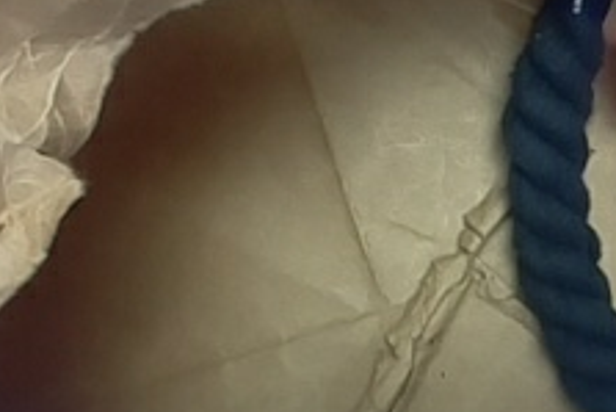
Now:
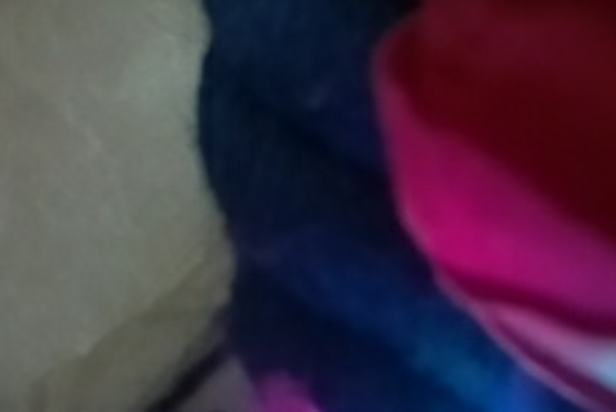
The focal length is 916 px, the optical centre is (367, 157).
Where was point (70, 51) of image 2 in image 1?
[455, 109]
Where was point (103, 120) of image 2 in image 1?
[470, 129]
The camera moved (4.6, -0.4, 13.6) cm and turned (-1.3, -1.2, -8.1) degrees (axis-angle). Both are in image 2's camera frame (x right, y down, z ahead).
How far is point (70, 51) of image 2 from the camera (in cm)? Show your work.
In image 1: (455, 109)
Lens distortion: small
Corrected for the turn = (455, 109) rotated by (1.3, 1.2, 8.1) degrees = (482, 102)
Disparity in x = 482 - 70 = 412 px
Pixels from centre = 482 - 367 = 115 px
Depth = (focal length * move right - pixels from centre * move ahead) / disparity = (916 * 4.6 - 115 * 13.6) / 412 = (4213.6 - 1564) / 412 = 2649.6 / 412 = 6.4 cm
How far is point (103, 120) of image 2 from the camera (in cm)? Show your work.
In image 1: (470, 129)
Lens distortion: small
Corrected for the turn = (470, 129) rotated by (1.3, 1.2, 8.1) degrees = (494, 124)
Disparity in x = 494 - 103 = 391 px
Pixels from centre = 494 - 367 = 127 px
Depth = (focal length * move right - pixels from centre * move ahead) / disparity = (916 * 4.6 - 127 * 13.6) / 391 = (4213.6 - 1727.2) / 391 = 2486.4 / 391 = 6.4 cm
